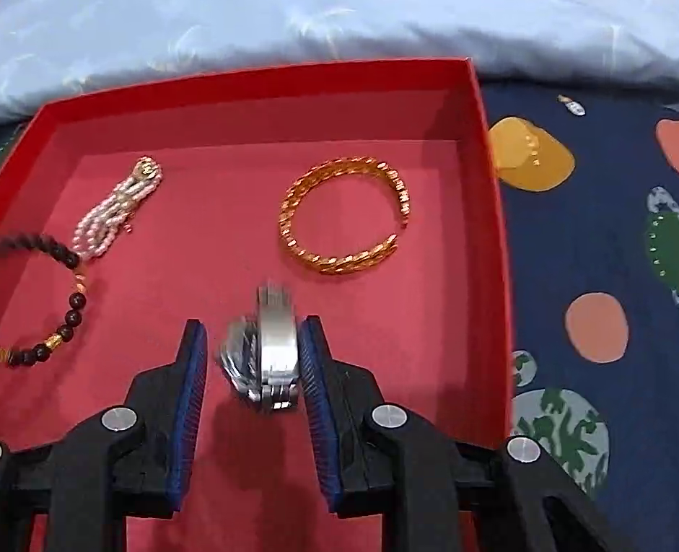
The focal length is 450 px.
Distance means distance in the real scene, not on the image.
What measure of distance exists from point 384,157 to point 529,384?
0.408 feet

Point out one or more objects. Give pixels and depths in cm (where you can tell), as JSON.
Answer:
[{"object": "shallow red cardboard tray", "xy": [485, 244], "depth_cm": 15.3}, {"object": "white pearl strand bracelet", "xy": [117, 211]}, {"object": "twisted gold open bangle", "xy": [344, 218]}, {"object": "silver metal-link wristwatch", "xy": [268, 352], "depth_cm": 11.4}]

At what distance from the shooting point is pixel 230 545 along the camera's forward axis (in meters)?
0.138

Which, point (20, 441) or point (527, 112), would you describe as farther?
point (527, 112)

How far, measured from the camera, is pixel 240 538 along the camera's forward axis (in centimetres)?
13.9

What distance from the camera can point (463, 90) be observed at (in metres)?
0.180

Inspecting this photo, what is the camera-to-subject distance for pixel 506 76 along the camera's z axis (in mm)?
225

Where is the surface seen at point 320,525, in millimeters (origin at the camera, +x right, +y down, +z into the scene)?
(-3, 88, 140)

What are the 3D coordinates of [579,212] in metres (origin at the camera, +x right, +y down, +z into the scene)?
(0.113, -0.025, 0.185)

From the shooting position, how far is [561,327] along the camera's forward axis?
162 mm

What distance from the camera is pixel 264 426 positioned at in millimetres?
160

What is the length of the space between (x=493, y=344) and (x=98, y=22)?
0.351 metres

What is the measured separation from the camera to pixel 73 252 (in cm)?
19.1

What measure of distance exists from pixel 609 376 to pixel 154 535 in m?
0.183

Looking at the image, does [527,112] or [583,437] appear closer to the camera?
[583,437]

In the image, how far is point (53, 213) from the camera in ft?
0.745

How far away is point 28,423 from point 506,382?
7.77 inches

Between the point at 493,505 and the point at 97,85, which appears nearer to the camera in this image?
the point at 493,505
